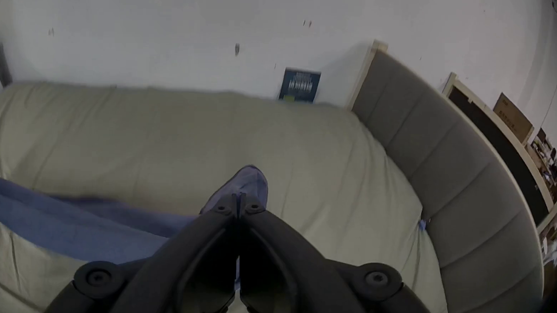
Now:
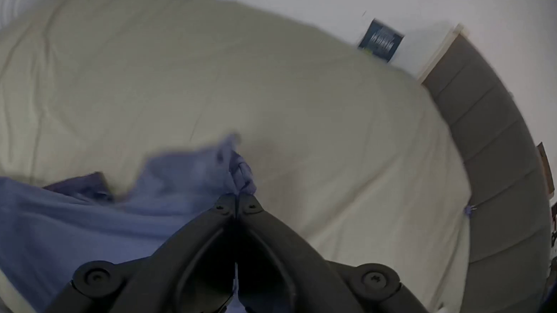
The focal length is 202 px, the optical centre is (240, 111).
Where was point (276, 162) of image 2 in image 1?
hidden
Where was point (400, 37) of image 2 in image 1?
[317, 75]
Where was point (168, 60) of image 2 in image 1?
[95, 176]
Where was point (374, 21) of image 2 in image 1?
[287, 69]
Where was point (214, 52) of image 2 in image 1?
[132, 159]
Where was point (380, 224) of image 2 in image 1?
hidden
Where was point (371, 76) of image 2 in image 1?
[289, 132]
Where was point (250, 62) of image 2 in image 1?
[164, 161]
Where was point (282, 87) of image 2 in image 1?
[194, 181]
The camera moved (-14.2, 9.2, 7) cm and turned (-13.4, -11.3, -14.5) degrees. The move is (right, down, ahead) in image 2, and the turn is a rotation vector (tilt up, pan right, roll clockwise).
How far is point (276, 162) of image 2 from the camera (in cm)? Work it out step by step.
In image 1: hidden, so can't triangulate
Depth by eye ≈ 33.7 cm
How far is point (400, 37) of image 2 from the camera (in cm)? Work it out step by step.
In image 1: (317, 75)
Lens distortion: too large to triangulate
Depth by eye ≈ 68.0 cm
